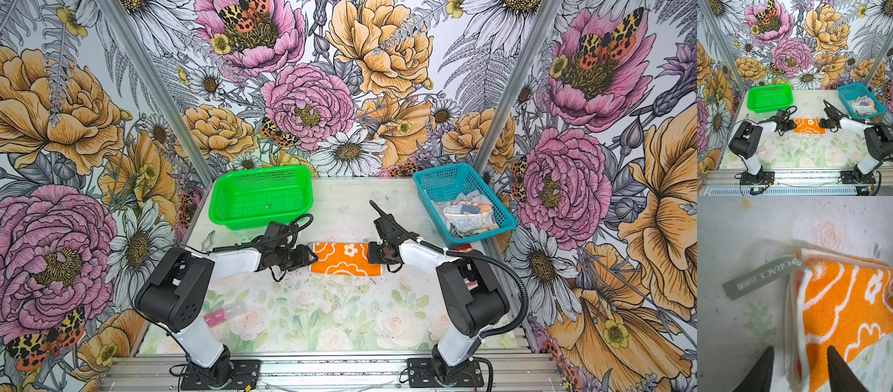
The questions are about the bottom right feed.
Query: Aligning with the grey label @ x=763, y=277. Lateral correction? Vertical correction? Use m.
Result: Depth aside, aligning with the grey label @ x=763, y=277 needs a move of 0.025 m to the left and 0.061 m up.
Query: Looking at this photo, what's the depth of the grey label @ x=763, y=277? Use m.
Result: In this image, the depth of the grey label @ x=763, y=277 is roughly 0.075 m.
